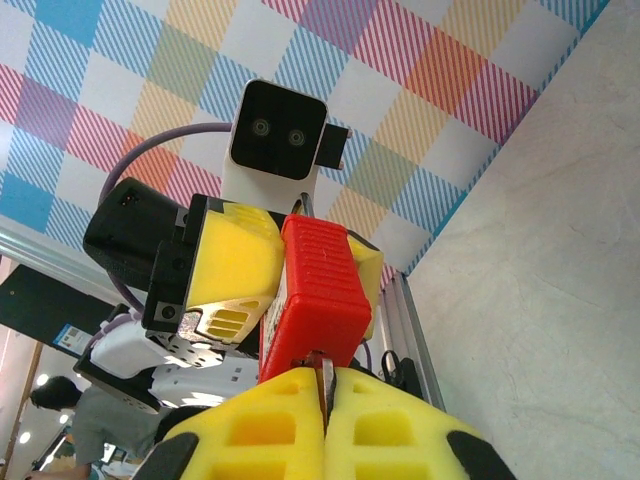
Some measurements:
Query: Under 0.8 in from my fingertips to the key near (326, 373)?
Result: Yes
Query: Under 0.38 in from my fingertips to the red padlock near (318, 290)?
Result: No
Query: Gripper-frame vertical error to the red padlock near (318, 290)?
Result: Up by 0.8 in
